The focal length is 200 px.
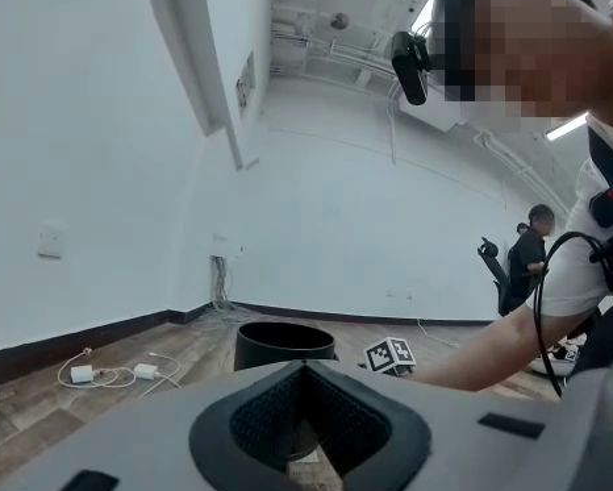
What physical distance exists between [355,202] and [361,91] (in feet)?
5.84

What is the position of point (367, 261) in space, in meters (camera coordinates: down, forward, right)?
(0.172, 2.169, 0.686)

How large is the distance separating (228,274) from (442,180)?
310.7cm

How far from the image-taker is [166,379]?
46.1 centimetres

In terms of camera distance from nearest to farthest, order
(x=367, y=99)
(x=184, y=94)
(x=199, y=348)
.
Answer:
(x=199, y=348)
(x=184, y=94)
(x=367, y=99)

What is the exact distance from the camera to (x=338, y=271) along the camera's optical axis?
2.10 meters

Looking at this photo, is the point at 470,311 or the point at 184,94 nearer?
the point at 184,94

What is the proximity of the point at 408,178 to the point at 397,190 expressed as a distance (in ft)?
0.93

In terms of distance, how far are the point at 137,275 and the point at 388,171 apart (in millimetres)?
2715

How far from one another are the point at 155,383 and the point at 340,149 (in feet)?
8.68

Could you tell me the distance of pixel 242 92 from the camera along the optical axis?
1.55m

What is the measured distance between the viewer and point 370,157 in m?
2.40

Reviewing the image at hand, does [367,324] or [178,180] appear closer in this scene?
[178,180]

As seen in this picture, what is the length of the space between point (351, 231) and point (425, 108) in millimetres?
2112

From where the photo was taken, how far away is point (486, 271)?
97.60 inches

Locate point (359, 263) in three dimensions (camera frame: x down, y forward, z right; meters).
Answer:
(0.200, 2.150, 0.590)

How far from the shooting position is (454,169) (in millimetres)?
2661

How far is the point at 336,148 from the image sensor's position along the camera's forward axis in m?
2.34

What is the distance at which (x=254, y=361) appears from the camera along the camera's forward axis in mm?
321

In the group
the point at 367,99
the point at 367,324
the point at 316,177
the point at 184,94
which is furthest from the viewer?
the point at 367,99

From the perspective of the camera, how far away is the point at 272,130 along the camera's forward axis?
2.25m

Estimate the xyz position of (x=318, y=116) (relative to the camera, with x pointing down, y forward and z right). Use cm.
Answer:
(-169.1, 238.0, 16.8)

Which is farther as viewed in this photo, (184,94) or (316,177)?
(316,177)
